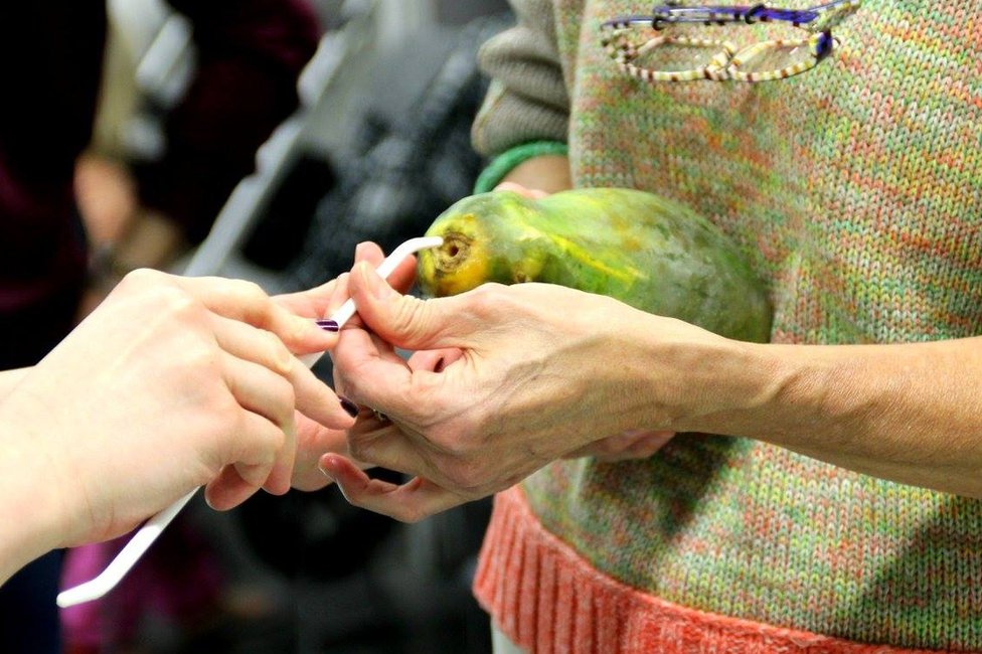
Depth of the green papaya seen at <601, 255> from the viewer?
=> around 0.732 metres
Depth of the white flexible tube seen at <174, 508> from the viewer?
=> around 0.667 metres
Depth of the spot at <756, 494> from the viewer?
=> around 0.784 metres
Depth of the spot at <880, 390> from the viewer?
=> around 0.717 metres
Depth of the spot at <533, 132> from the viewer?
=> around 0.908 metres
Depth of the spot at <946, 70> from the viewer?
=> around 0.721 metres
